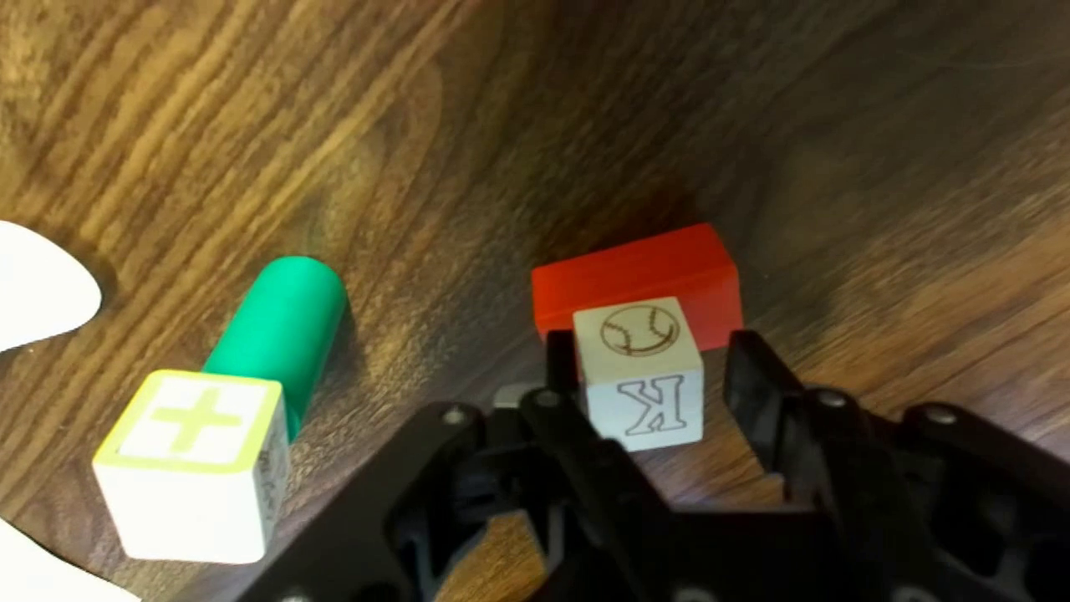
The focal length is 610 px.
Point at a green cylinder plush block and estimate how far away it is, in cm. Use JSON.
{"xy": [285, 322], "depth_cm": 17.0}
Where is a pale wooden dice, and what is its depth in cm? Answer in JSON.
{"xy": [188, 476], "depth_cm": 12.2}
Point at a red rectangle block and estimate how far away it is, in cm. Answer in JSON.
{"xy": [639, 272], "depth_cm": 18.3}
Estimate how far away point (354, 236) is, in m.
0.19
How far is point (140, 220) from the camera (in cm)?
18.4
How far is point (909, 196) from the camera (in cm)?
19.6
